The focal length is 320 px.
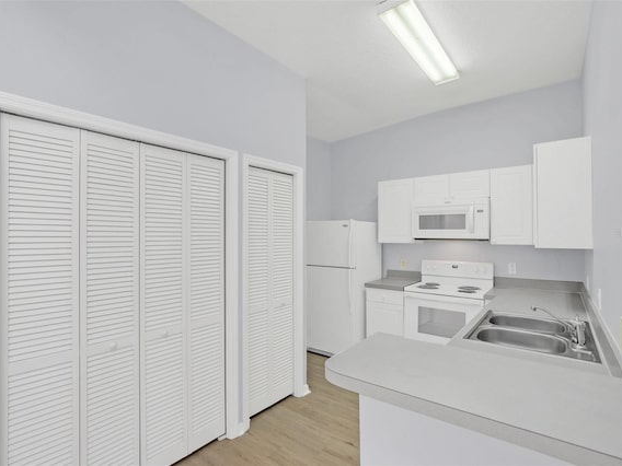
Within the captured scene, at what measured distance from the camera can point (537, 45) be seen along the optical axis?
2522 mm

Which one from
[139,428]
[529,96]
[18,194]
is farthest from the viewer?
[529,96]

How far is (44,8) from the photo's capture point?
1447mm

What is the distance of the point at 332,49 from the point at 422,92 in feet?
4.04

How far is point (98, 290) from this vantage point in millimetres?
1678

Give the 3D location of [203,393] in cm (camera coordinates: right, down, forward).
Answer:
(-74, 109, 218)

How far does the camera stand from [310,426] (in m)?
2.47

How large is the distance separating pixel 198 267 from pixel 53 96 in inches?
47.1

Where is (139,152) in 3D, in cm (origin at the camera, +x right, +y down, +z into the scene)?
(-100, -47, 186)

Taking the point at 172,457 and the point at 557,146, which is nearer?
the point at 172,457

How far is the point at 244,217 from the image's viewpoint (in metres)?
2.41

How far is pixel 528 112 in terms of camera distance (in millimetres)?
3339

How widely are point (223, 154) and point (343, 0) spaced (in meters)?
1.24

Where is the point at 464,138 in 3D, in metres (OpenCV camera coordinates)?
(1.76, -1.08, 3.72)

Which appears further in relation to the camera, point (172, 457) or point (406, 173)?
point (406, 173)

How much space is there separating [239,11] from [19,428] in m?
2.55

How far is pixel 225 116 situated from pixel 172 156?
51 cm

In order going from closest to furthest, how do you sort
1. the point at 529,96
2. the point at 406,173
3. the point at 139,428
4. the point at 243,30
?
1. the point at 139,428
2. the point at 243,30
3. the point at 529,96
4. the point at 406,173

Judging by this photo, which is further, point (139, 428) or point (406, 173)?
point (406, 173)

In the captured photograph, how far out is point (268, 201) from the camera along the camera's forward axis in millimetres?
2706

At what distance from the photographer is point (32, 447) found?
1438mm

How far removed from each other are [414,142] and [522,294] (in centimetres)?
213

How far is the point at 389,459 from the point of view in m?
1.07
